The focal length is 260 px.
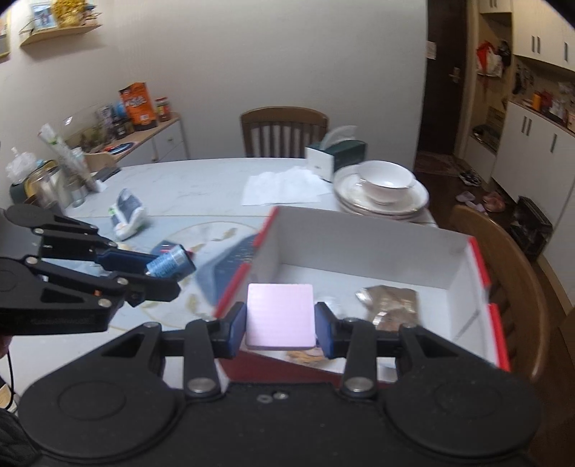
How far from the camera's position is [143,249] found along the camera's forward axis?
0.474 metres

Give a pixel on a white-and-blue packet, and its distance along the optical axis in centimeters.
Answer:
(127, 213), 50.7 centimeters

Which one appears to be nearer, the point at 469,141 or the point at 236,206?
the point at 236,206

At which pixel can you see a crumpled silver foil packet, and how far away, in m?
(390, 305), 0.301 m

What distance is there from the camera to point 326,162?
1.971 feet

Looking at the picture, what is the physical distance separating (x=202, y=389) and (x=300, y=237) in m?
0.336

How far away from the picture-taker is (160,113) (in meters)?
1.200

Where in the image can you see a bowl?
[386,187]

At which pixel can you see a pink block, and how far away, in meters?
(279, 314), 0.142 meters

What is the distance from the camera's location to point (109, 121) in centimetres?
105.2

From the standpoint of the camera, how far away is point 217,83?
3.832ft

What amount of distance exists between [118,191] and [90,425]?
0.820 meters

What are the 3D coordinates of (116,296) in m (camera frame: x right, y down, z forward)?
(-0.097, 0.030, 0.134)

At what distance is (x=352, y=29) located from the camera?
913 mm

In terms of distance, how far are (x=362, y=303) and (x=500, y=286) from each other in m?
0.342

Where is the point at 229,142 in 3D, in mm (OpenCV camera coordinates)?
(-286, -570, 1384)

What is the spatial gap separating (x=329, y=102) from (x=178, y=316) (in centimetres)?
122.1

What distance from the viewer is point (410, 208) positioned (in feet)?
1.506

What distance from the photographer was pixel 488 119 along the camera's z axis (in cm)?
185.6

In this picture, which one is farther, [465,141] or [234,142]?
[465,141]

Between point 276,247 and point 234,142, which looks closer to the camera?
point 276,247

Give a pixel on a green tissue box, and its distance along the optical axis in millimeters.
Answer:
(336, 153), 589 millimeters
